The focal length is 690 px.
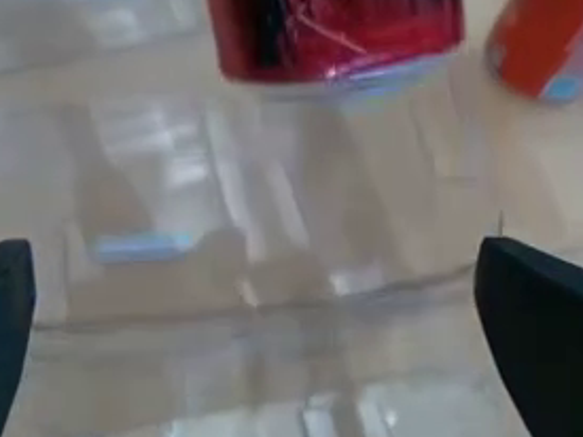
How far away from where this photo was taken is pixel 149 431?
306 millimetres

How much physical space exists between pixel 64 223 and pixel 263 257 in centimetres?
10.3

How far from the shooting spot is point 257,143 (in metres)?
0.38

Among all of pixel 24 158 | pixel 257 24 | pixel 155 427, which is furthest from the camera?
pixel 24 158

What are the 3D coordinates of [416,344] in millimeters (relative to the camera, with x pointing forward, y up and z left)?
(344, -59, -58)

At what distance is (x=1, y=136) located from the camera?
0.36 m

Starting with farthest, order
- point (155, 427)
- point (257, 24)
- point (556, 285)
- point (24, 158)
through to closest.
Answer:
point (24, 158)
point (155, 427)
point (257, 24)
point (556, 285)

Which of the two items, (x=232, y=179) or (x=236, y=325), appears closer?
(x=236, y=325)

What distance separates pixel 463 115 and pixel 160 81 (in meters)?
0.18

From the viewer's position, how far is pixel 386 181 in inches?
15.07

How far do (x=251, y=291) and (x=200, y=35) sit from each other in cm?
16.6

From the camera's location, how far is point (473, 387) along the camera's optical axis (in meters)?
0.34

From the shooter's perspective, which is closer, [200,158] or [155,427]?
[155,427]

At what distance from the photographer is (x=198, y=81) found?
39.4 cm

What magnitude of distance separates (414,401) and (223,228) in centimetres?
12.2

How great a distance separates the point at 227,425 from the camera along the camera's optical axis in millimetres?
312

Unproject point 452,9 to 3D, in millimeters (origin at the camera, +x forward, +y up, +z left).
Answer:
(172, 51, -39)

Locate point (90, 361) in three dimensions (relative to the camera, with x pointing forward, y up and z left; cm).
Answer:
(31.4, -6.6, 9.4)

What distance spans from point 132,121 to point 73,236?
76mm

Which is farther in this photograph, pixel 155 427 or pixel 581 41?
pixel 581 41

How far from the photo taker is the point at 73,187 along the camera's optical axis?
13.86 inches

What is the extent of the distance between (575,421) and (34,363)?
0.27 m

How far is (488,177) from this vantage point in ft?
1.29
